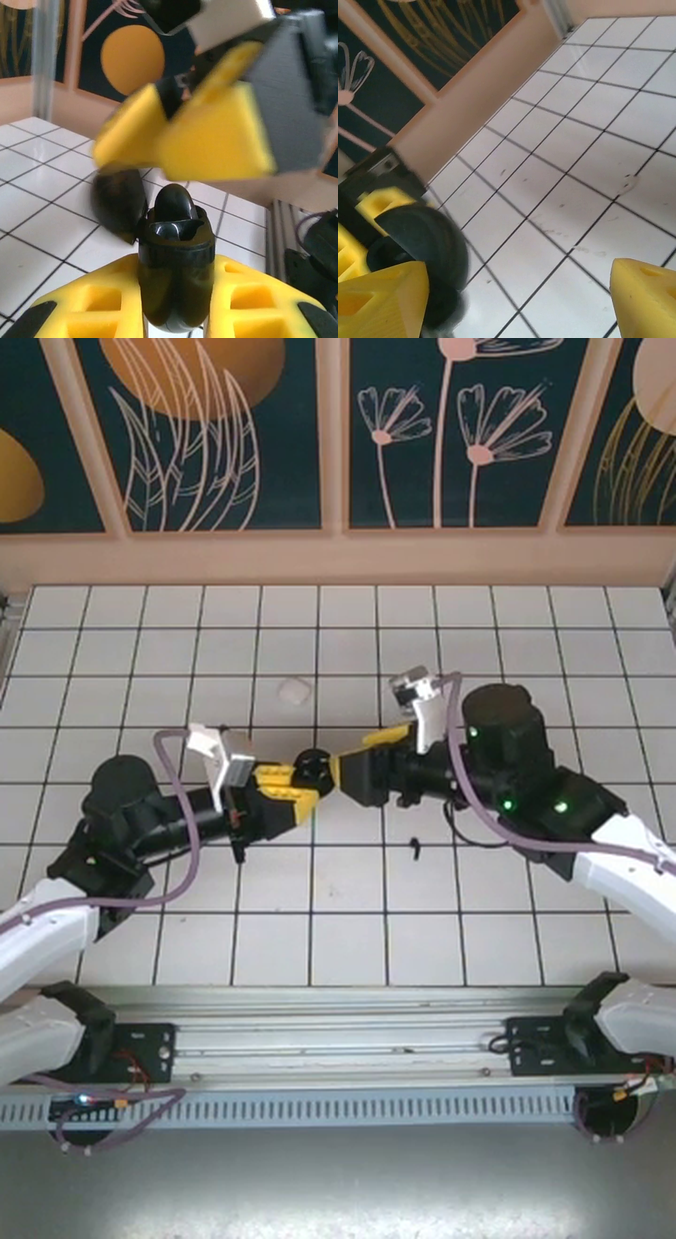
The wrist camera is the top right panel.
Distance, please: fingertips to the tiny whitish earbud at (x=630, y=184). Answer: Around 13.6 in, I'd say.
